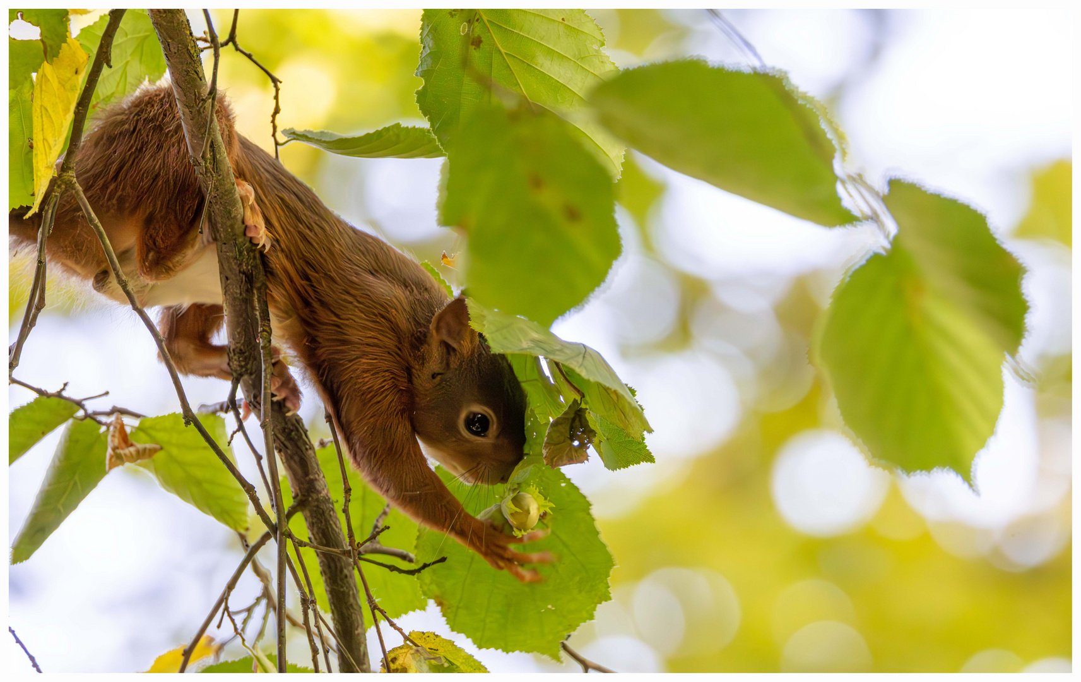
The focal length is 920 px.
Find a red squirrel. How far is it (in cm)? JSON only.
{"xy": [312, 304], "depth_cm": 38.9}
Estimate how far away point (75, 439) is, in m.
0.351
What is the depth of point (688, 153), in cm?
13.2
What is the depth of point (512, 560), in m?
0.327
